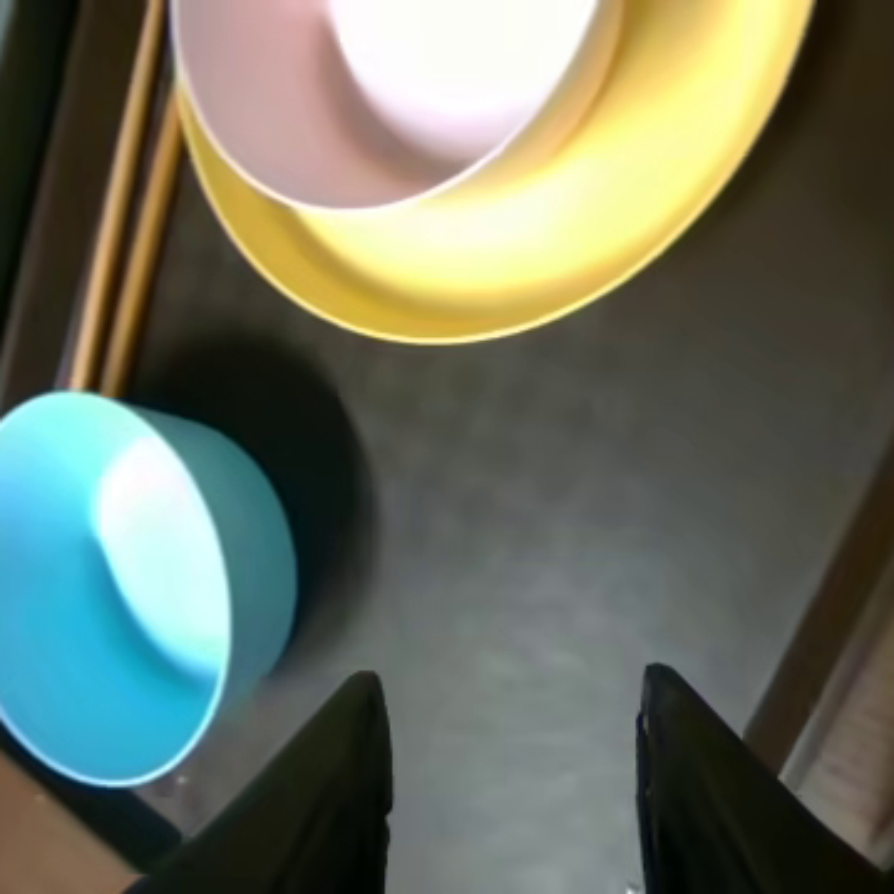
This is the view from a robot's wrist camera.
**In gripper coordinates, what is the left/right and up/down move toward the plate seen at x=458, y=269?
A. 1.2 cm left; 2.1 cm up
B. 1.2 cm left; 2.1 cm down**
A.

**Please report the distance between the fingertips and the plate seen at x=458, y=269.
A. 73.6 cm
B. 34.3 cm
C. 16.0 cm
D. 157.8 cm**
C.

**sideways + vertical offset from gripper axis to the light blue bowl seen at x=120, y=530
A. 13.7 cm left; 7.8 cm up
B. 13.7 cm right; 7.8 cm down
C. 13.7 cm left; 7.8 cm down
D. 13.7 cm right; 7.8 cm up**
C.

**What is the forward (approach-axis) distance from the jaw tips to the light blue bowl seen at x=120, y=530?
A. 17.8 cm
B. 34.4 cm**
A.

